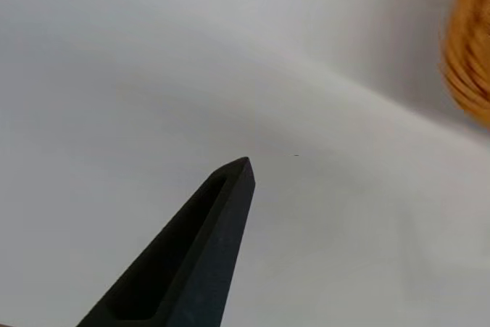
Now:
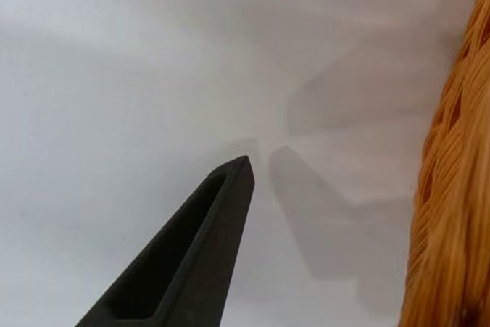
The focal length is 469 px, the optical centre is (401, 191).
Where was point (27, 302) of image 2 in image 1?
[235, 20]
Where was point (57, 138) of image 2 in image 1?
out of view
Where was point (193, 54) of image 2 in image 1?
out of view
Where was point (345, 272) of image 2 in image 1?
[418, 58]
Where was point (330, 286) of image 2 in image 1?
[407, 65]
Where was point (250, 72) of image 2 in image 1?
out of view
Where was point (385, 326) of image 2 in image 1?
[435, 115]
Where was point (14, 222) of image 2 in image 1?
out of view
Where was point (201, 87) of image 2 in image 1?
out of view
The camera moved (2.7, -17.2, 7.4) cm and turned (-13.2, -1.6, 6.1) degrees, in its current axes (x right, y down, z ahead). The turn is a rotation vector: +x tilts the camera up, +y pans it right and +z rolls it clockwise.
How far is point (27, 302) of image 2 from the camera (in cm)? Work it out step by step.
Same point in image 1: (235, 20)
Lens distortion: too large to triangulate
Estimated depth ≈ 15.0 cm
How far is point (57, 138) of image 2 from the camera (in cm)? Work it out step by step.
Same point in image 1: out of view, so can't triangulate
Estimated depth ≈ 12.7 cm
